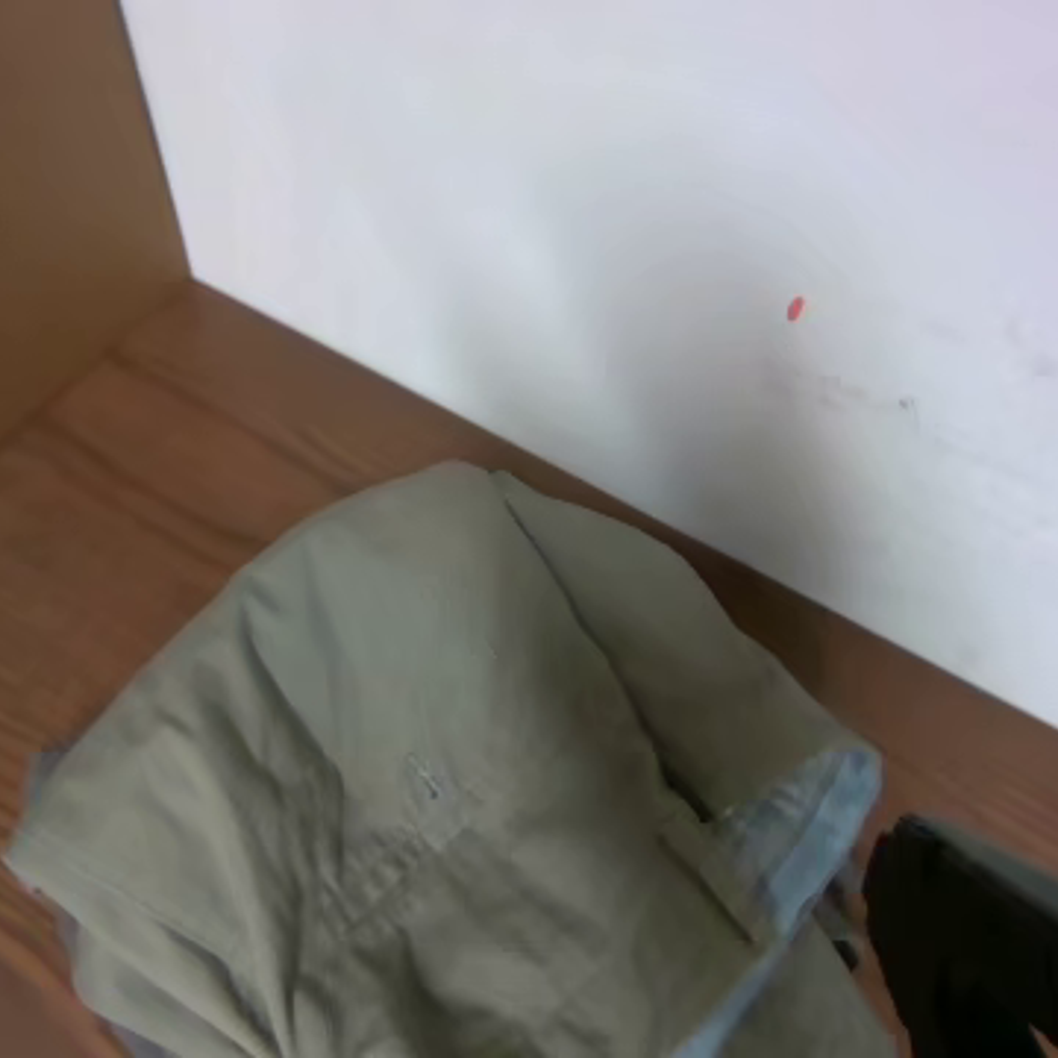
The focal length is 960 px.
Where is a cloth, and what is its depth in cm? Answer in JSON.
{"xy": [448, 821], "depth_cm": 37.6}
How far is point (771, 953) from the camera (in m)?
0.336
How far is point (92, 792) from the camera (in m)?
0.339
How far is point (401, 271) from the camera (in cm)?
49.2
